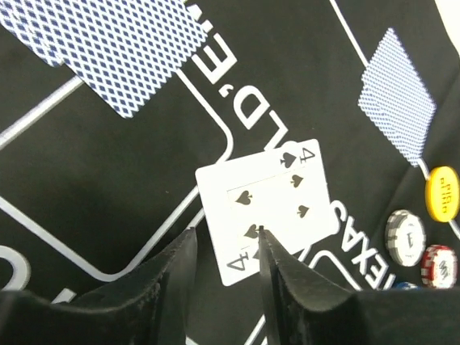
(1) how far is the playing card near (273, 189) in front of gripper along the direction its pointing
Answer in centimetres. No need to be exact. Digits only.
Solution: 4
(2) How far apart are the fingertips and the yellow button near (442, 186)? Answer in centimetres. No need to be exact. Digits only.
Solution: 23
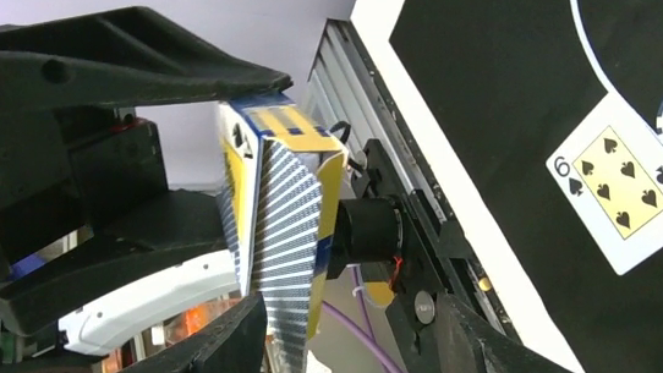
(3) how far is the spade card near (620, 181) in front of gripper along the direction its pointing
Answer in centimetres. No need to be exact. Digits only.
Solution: 12
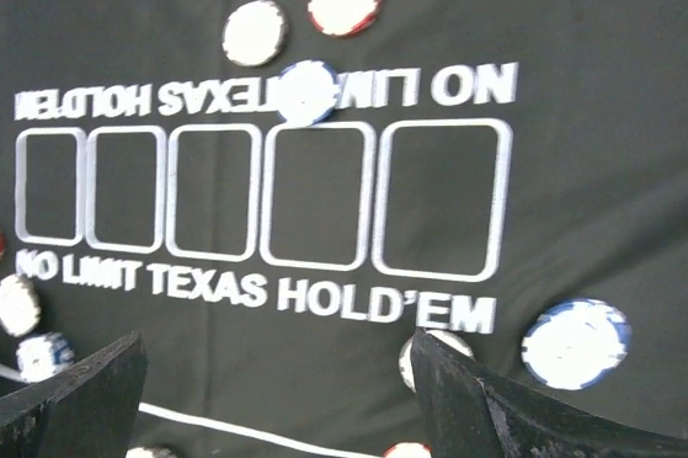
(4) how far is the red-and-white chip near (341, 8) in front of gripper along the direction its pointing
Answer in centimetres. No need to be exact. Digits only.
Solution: 24
